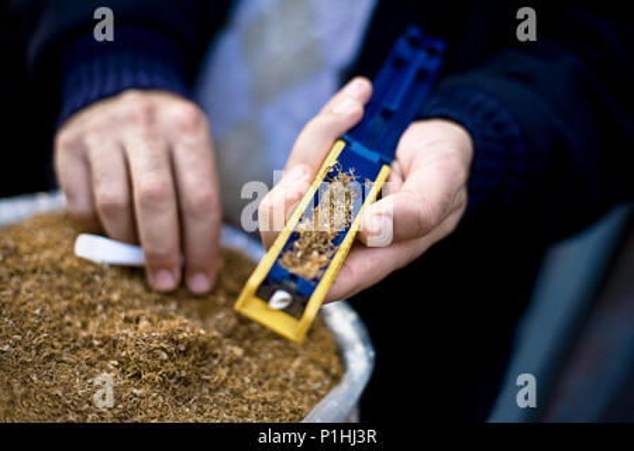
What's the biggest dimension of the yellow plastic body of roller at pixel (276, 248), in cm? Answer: Maybe 9.1 centimetres.
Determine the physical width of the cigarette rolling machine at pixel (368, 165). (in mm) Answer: I'd estimate 30 millimetres.
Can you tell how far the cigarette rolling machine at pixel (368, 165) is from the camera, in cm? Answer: About 28.9 centimetres from the camera.
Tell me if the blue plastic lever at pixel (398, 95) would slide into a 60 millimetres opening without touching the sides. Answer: yes
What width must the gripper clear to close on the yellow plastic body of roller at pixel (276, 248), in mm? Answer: Probably around 32 millimetres.
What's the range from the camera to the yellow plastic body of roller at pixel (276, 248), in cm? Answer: 26.7 centimetres from the camera.
